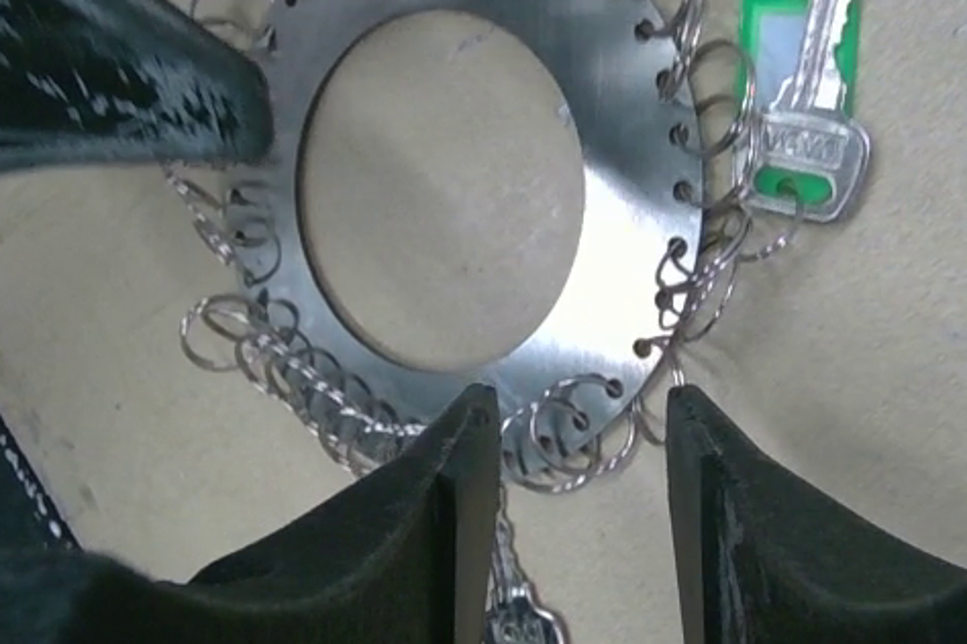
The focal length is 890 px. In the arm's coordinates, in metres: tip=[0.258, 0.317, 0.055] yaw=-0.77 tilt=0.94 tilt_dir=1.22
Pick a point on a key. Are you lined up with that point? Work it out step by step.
Key: pixel (812, 164)
Where the gripper would land if lowered straight down: (683, 371)
Offset right in the image ≈ 0.028 m
Offset up in the image ≈ 0.041 m
Image right, in the arm's axes = (cos(yaw), sin(yaw)) = (cos(-0.77), sin(-0.77)) = (0.718, -0.696)
Image up, in the arm's axes = (-sin(yaw), cos(yaw)) = (0.696, 0.718)
Move = offset right · image right + offset up · image up = 0.028 · (0.718, -0.696) + 0.041 · (0.696, 0.718) = (0.049, 0.010) m
Target = tip + move = (0.258, 0.317) + (0.049, 0.010) = (0.307, 0.327) m
Distance to move = √(0.049² + 0.010²) = 0.050 m
Lined up (within 0.02 m)? 0.050 ≥ 0.02, so no
